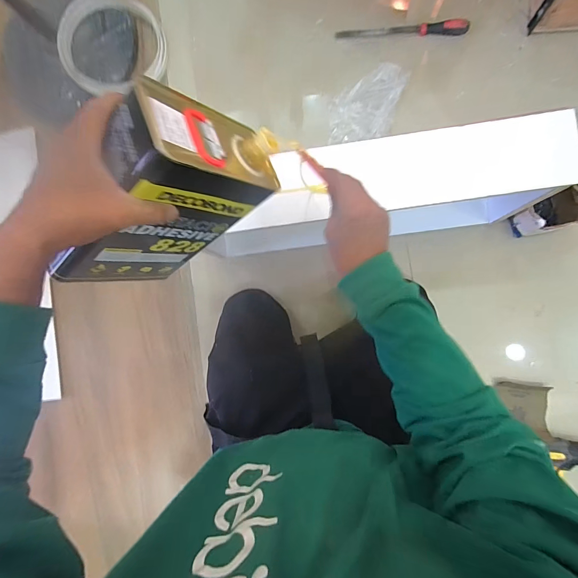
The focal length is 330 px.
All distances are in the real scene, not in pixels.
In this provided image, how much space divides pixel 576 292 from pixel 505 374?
0.784 ft

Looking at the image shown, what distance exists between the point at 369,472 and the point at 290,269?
0.499 meters

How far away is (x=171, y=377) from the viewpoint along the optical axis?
0.828 meters

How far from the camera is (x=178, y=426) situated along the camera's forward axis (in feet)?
2.665

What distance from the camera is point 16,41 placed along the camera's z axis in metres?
0.848

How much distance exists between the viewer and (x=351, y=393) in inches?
20.81

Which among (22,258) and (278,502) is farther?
(278,502)

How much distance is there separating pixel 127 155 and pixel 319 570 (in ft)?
1.165

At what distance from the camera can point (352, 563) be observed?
0.232m

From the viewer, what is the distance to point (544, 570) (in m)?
0.201

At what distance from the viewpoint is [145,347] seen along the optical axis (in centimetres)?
84.3

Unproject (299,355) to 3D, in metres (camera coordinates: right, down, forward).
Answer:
(0.018, 0.119, 0.583)

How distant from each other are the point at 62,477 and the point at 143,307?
1.633ft

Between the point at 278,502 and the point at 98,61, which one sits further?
the point at 98,61

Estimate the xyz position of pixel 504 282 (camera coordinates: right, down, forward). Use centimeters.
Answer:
(50.4, -1.4, 77.1)

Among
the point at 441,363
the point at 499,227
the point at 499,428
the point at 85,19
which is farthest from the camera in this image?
the point at 85,19

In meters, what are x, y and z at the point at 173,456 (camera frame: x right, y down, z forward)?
(-0.283, 0.410, 0.804)

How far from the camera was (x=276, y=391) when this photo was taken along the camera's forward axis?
54.9 cm

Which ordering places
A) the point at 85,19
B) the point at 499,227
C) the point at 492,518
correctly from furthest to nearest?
the point at 85,19, the point at 499,227, the point at 492,518

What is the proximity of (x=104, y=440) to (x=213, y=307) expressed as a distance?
443mm

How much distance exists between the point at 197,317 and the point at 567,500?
73.4cm

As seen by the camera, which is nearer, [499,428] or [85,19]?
[499,428]

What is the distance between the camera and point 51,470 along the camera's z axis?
0.871 m
